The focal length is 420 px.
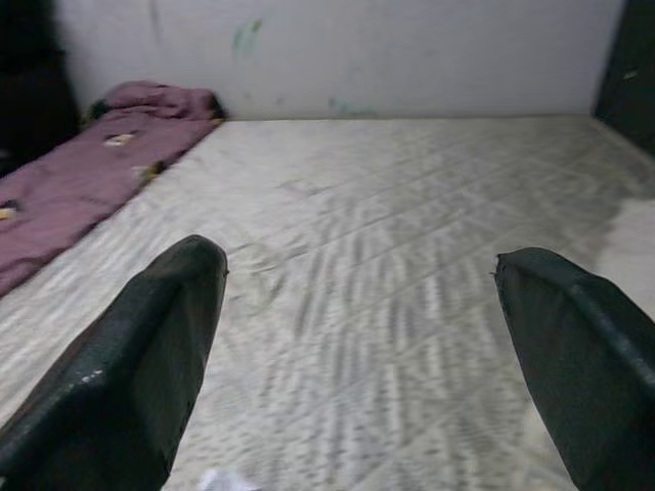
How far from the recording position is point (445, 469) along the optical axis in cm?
43.6

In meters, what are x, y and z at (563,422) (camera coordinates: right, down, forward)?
(0.044, 0.033, 0.076)

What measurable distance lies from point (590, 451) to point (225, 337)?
58.7 cm

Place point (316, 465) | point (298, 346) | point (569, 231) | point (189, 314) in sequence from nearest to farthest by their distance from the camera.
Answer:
point (189, 314) → point (316, 465) → point (298, 346) → point (569, 231)

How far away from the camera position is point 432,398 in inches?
19.91

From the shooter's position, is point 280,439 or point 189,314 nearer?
point 189,314

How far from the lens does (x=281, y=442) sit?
1.546ft

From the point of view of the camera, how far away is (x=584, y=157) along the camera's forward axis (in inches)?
41.15

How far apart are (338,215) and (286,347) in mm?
371

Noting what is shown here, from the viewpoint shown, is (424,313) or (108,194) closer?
(424,313)

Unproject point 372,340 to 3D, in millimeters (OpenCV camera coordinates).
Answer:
(67, 136, 590)

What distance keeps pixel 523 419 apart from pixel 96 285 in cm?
70.2

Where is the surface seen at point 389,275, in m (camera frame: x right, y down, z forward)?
(0.110, 0.054, 0.709)

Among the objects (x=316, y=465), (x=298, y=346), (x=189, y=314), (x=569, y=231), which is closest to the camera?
(x=189, y=314)

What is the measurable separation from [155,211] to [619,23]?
1342 millimetres

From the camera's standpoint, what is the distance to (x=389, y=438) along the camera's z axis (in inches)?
18.42

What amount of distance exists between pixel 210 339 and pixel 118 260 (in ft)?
2.644

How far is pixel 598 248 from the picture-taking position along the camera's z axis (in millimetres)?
740

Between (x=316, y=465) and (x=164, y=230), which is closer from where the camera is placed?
(x=316, y=465)

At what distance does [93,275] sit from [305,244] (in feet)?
1.300

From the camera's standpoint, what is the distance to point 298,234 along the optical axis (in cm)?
83.1

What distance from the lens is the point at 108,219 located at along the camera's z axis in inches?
37.16

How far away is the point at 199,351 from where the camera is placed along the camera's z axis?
86mm
